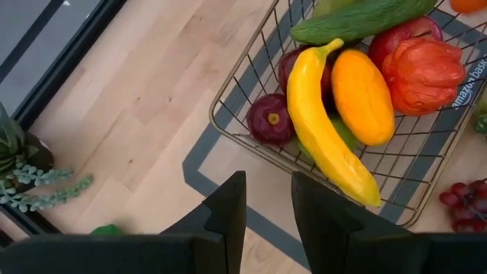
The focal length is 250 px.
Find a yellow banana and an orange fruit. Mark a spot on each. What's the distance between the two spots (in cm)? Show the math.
Yellow banana: pixel (327, 133), depth ~ 25.1 cm
Orange fruit: pixel (364, 96), depth ~ 24.6 cm
Difference in the image plane ~ 5.1 cm
Depth difference = 25.1 - 24.6 = 0.5 cm
Total distance = sqrt(difference in the image plane**2 + depth difference**2) = sqrt(5.1**2 + 0.5**2) = 5.1 cm
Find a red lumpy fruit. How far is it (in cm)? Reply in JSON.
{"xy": [422, 72], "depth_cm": 23.2}
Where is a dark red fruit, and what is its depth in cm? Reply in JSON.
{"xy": [271, 118], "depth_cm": 28.5}
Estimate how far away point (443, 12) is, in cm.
36.3
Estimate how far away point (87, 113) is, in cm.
38.8
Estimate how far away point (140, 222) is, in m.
0.36
